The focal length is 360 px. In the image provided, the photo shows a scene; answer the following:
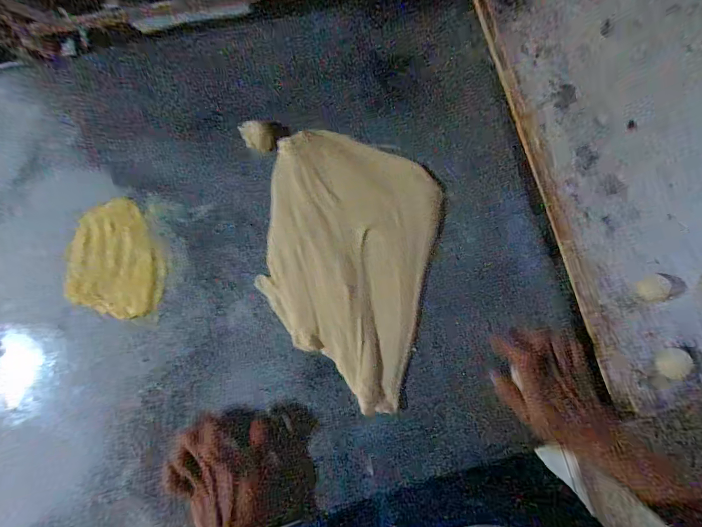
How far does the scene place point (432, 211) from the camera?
46.3cm

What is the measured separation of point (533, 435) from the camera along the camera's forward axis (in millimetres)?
395

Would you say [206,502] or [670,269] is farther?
[670,269]

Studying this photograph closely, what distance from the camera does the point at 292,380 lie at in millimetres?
419

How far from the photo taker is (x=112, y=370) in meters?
0.406

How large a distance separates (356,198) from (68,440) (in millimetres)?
430

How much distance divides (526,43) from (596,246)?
0.988 ft

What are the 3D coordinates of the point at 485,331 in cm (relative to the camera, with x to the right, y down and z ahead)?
(16.1, 8.2, 43.3)

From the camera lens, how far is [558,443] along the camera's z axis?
1.272ft

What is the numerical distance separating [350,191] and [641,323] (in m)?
0.386

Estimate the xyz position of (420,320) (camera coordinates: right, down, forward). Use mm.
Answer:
(84, 70, 439)

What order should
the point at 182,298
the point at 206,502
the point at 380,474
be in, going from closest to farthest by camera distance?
the point at 206,502, the point at 380,474, the point at 182,298

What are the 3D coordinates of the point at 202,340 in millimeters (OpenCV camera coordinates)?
(-171, 89, 416)

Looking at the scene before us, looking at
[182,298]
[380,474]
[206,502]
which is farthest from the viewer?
[182,298]

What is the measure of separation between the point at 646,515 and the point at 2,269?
2.456 feet

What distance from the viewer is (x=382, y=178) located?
1.533 ft

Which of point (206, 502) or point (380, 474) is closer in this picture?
point (206, 502)

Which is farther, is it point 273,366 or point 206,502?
point 273,366

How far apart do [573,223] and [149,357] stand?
53.7 cm

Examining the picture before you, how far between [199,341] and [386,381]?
0.219m

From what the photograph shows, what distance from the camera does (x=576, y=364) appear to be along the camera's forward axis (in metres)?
0.416

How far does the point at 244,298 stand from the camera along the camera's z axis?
43.4cm

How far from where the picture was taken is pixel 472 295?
0.446 metres
